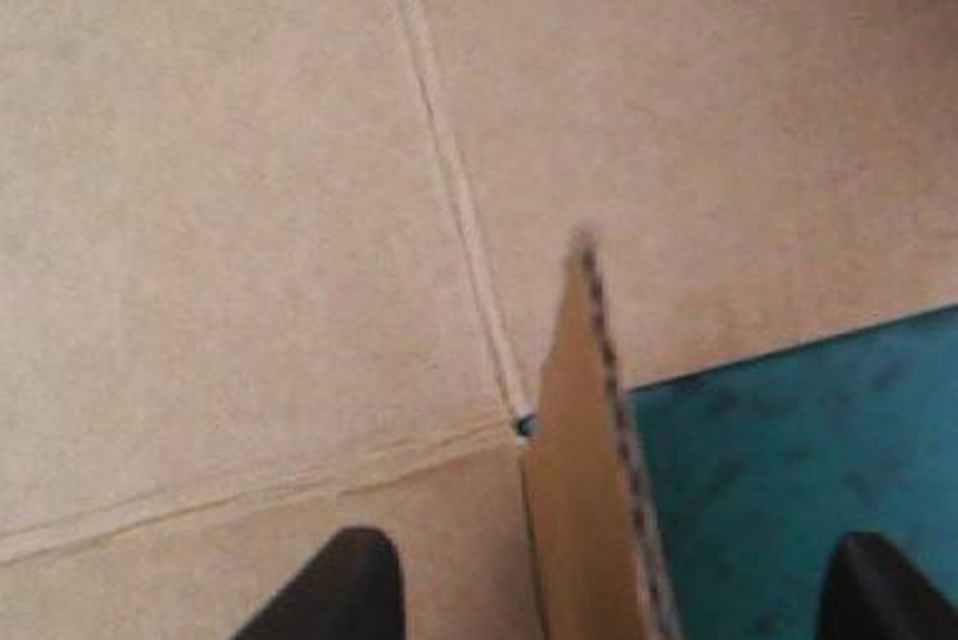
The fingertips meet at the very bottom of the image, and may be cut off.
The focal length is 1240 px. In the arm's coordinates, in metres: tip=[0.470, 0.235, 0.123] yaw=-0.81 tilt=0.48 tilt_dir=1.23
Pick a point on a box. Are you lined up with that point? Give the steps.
Box: pixel (186, 219)
Spot straight below the gripper: (672, 560)
Error right in the image ≈ -0.073 m
Error up in the image ≈ 0.045 m
Image right, in the arm's axes = (cos(yaw), sin(yaw)) = (cos(-0.81), sin(-0.81)) = (0.689, -0.724)
Image up, in the arm's axes = (-sin(yaw), cos(yaw)) = (0.724, 0.689)
Move = error right * image right + error up * image up = -0.073 * (0.689, -0.724) + 0.045 * (0.724, 0.689) = (-0.018, 0.084) m
New position = tip + move = (0.470, 0.235) + (-0.018, 0.084) = (0.452, 0.319) m
Distance to move = sqrt((-0.018)^2 + 0.084^2) = 0.086 m
Lined up (within 0.02 m)? 0.086 >= 0.02, so no
